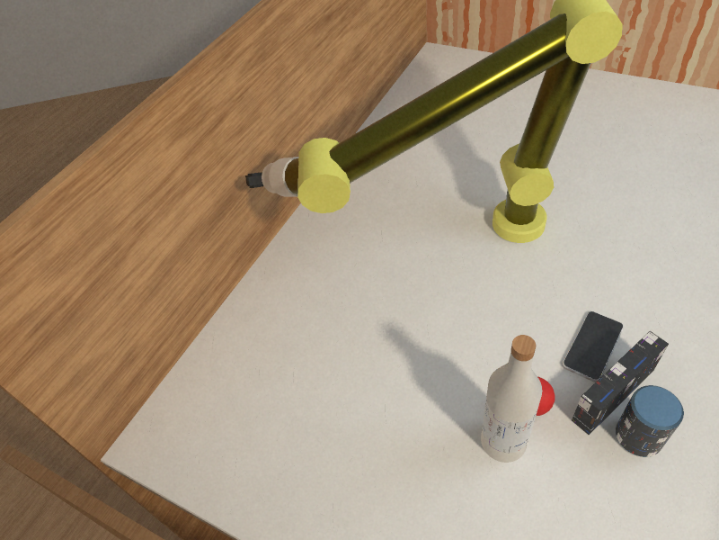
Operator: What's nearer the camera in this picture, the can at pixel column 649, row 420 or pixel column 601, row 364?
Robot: the can at pixel column 649, row 420
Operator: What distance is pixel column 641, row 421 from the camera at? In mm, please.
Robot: 870mm
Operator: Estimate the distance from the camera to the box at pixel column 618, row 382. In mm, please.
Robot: 929mm
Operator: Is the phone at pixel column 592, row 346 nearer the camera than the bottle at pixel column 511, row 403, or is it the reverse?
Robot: the bottle
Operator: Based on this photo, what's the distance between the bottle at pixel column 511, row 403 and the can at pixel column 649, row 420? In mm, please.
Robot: 229mm
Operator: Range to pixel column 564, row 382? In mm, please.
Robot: 1037mm
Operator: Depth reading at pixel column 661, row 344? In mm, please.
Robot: 965mm
